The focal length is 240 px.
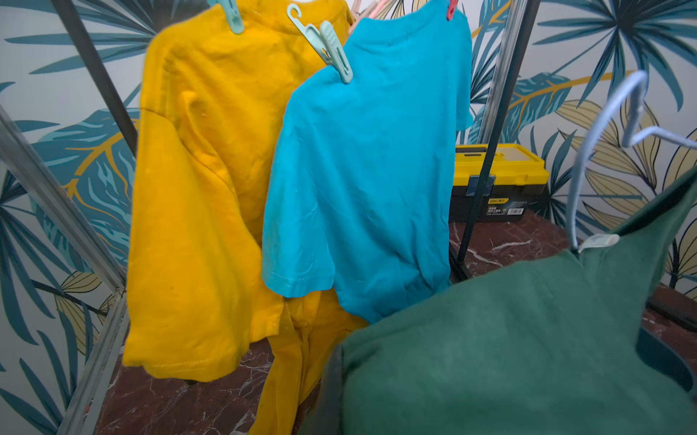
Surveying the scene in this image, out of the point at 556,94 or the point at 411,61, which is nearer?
the point at 411,61

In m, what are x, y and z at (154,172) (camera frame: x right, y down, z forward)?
(-0.119, -0.025, 0.149)

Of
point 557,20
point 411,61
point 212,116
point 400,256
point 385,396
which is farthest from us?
point 557,20

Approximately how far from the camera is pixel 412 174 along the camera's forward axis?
41.9 centimetres

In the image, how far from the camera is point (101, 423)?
385mm

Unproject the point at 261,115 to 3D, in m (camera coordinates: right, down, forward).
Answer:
(-0.079, -0.087, 0.223)

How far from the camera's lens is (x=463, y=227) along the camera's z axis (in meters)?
0.726

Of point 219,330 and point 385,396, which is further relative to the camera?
point 219,330

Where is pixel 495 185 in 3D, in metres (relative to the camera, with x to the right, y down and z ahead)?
(0.400, -0.079, 0.661)

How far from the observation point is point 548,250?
25.35 inches

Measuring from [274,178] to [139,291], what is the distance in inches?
4.85

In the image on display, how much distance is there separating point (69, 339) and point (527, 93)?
127.6 cm

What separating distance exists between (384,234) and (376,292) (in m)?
0.137

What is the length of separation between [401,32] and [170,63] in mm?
249

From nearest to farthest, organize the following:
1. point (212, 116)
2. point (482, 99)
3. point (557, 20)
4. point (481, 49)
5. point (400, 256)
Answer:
1. point (212, 116)
2. point (400, 256)
3. point (557, 20)
4. point (481, 49)
5. point (482, 99)

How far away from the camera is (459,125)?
501 mm

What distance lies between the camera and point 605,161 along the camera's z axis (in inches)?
24.34

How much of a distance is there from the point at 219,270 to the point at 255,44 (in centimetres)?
18.2

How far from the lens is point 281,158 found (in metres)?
0.220

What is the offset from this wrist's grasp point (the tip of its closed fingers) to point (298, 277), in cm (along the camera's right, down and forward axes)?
(-4.7, 0.5, 13.9)

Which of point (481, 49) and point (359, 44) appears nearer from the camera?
point (359, 44)

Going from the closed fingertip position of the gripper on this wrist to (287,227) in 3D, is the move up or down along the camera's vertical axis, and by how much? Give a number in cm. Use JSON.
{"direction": "up", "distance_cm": 4.1}

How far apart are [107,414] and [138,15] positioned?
0.642 meters

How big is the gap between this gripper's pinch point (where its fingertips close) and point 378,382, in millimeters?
34

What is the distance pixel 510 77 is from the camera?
0.373 metres

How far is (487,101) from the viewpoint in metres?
0.852

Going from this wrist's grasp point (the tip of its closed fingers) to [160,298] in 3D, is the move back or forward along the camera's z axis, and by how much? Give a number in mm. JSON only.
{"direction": "forward", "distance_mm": 75}
